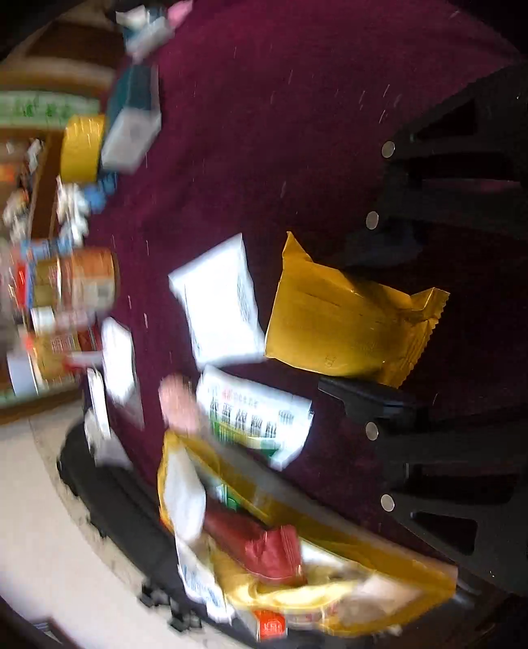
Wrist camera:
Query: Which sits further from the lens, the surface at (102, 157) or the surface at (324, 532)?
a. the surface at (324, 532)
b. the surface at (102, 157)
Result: b
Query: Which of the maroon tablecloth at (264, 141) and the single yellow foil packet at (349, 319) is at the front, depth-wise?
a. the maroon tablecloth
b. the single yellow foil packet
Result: b
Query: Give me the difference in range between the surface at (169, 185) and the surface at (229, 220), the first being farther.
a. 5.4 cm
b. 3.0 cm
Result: b
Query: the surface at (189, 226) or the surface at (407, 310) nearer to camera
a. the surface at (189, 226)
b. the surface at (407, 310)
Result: b
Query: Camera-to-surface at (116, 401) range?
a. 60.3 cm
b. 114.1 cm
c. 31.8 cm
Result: c
